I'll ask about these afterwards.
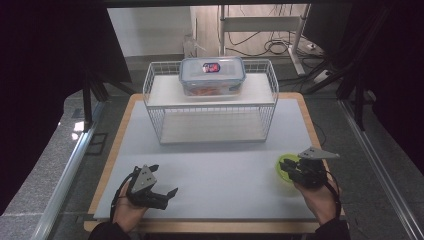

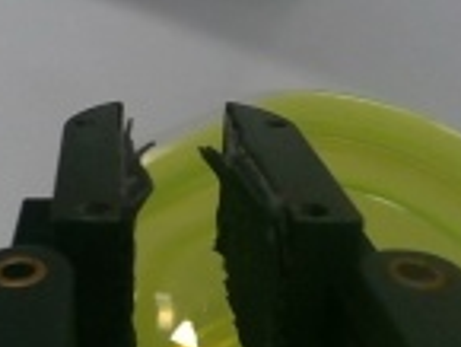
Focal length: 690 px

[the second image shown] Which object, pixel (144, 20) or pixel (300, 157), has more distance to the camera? pixel (144, 20)
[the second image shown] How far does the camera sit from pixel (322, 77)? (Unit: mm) 232
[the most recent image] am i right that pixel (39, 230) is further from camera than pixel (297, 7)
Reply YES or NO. NO
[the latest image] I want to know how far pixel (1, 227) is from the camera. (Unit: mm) 195
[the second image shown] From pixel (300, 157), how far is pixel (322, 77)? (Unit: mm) 144
